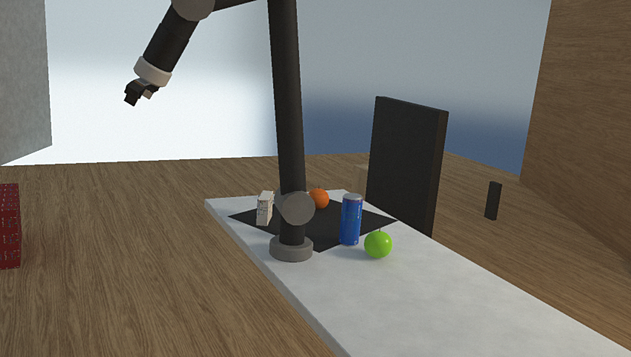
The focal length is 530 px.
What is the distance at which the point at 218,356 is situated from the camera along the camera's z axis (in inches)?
97.02

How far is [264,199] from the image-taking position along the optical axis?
1476 millimetres

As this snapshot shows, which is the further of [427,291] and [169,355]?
[169,355]

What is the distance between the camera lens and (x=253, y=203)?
66.56 inches

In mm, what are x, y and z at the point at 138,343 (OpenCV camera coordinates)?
(-836, 780, 2520)

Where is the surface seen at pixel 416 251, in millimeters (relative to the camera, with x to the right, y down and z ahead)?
(265, 193, 1400)

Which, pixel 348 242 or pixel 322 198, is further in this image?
pixel 322 198

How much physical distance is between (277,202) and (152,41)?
45.8 centimetres

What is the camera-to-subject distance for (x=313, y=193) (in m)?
1.650

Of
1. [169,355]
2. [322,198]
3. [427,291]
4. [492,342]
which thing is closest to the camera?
[492,342]

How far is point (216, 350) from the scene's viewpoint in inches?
98.76

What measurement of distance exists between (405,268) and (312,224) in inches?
13.54

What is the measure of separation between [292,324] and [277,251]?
1.623 m

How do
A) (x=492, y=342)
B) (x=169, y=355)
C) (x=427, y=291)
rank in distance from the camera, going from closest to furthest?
(x=492, y=342)
(x=427, y=291)
(x=169, y=355)

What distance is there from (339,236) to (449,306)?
378 mm

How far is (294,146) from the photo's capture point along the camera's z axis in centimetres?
121.7

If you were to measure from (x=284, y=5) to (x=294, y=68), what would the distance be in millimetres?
134

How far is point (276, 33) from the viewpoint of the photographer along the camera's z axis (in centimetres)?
114.6

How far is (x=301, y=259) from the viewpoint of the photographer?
1277mm

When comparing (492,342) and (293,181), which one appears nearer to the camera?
(492,342)

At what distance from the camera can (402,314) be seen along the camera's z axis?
106.9cm

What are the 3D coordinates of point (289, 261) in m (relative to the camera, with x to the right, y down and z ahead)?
(-0.063, 0.198, 1.270)

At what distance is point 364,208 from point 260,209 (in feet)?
1.289
